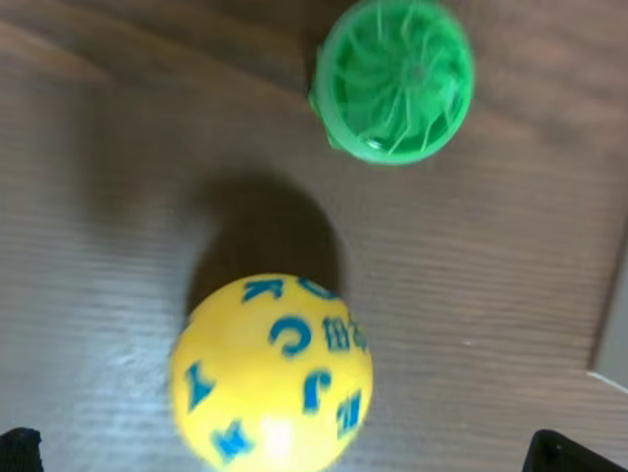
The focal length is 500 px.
Consider two statements: the ball near (273, 398) is to the right of the green toy near (392, 78), and the ball near (273, 398) is to the left of the green toy near (392, 78). Which statement holds, the first claim or the second claim? Answer: the second claim
If someone pokes the left side of the ball near (273, 398) from the camera's perspective, does it slide farther or closer with respect to the green toy near (392, 78)? Answer: closer
If you convert top-origin pixel y to y-up coordinates using y' = height - y, which has the larger y', the ball near (273, 398) or the green toy near (392, 78)? Answer: the green toy
